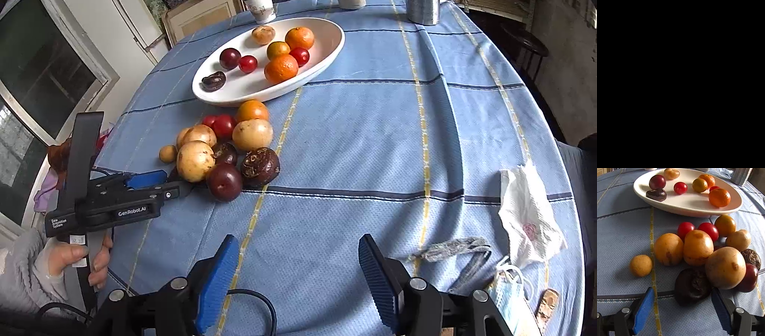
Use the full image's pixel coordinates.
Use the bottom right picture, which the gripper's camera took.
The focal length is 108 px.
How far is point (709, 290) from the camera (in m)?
0.115
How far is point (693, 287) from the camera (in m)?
0.114
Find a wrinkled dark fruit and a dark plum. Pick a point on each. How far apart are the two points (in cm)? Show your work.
Wrinkled dark fruit: at (692, 287), depth ≈ 11.4 cm
Dark plum: at (749, 278), depth ≈ 11.3 cm
Difference across the image ≈ 7.1 cm
Depth difference = 11.4 − 11.3 = 0.1 cm
Total distance = √(difference across the image² + depth difference²) = √(7.1² + 0.1²) = 7.1 cm
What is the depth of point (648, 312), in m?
0.094
